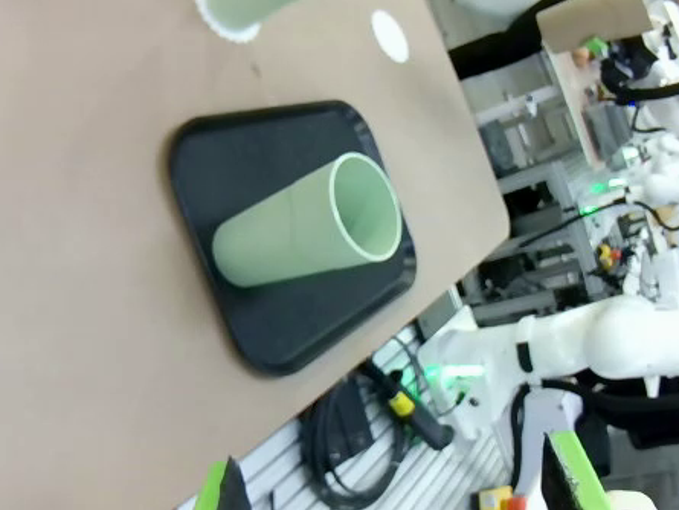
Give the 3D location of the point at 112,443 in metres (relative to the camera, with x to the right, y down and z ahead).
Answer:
(-0.175, 0.143, 0.385)

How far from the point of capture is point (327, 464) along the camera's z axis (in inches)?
28.69

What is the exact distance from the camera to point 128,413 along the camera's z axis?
0.404m

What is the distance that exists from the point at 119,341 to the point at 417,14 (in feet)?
2.812

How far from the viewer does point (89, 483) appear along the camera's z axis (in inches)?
14.21

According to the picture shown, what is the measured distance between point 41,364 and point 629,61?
0.842 metres

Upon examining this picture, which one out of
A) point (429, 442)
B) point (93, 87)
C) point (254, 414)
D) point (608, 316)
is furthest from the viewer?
point (429, 442)

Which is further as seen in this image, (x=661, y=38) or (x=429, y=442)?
(x=429, y=442)

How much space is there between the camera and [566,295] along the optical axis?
87.85 inches

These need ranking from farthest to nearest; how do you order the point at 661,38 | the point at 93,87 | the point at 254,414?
1. the point at 661,38
2. the point at 254,414
3. the point at 93,87

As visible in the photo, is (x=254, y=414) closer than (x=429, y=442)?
Yes

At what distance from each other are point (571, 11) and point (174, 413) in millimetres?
691

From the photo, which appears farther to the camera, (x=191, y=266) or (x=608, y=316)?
(x=608, y=316)

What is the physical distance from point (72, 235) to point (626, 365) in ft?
2.584

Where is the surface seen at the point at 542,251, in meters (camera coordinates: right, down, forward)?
(1.008, -0.018, 2.643)

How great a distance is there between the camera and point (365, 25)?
83.0 cm

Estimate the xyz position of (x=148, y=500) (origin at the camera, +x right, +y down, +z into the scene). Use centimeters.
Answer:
(-15.2, 19.2, 39.3)

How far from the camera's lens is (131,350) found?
420mm

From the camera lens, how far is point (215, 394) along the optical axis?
0.471 m

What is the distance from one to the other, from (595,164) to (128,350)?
2005 millimetres

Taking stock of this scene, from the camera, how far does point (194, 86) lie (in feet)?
1.748

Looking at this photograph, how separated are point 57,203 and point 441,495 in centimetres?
82.3

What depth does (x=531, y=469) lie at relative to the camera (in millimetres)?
1105
